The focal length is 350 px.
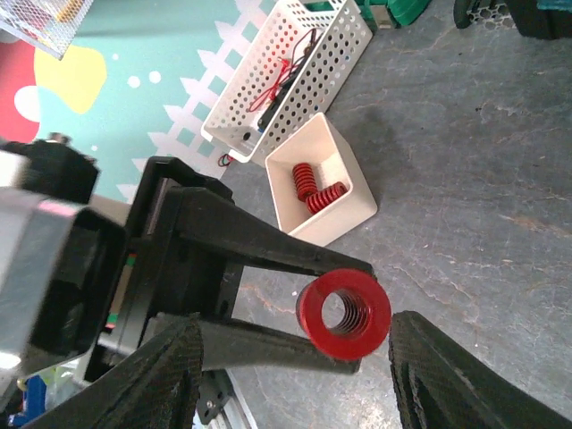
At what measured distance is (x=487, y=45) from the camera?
0.399m

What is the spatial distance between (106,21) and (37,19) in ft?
0.454

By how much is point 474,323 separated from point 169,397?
1.019 ft

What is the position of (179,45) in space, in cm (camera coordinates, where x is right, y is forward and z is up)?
(-19.0, 62.6, 30.5)

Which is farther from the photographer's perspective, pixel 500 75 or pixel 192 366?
pixel 500 75

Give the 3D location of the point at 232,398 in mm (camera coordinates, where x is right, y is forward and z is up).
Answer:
(-70, 474, -254)

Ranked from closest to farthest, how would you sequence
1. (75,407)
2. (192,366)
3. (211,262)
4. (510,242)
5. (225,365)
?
(75,407)
(192,366)
(225,365)
(211,262)
(510,242)

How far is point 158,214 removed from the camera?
0.146 metres

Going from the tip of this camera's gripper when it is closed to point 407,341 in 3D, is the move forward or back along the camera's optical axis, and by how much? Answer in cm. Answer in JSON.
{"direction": "back", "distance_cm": 1.8}

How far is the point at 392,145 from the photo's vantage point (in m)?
0.444

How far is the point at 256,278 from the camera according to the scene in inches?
20.97

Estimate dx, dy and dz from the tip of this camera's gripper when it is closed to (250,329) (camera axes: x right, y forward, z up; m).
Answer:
(-0.014, 0.039, -0.012)

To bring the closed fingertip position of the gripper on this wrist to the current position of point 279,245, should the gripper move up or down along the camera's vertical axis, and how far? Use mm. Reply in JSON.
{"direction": "up", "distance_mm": 20}

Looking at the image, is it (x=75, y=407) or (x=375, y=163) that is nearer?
(x=75, y=407)

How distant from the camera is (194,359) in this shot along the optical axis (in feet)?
0.292

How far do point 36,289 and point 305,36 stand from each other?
0.695m

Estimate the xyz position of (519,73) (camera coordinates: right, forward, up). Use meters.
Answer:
(0.248, 0.361, 0.146)

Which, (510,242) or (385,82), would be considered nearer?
(510,242)

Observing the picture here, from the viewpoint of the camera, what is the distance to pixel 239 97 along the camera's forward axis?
0.678m

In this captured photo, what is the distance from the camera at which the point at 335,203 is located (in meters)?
0.380

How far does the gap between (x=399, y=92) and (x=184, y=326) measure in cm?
46.3

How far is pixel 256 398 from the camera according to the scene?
1.486ft

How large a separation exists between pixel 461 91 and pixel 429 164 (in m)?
0.095

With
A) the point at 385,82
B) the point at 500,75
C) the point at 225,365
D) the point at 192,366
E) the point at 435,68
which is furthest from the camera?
the point at 385,82

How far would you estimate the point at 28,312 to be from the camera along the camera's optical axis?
8.8 cm

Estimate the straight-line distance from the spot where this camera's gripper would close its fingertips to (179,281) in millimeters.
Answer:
70
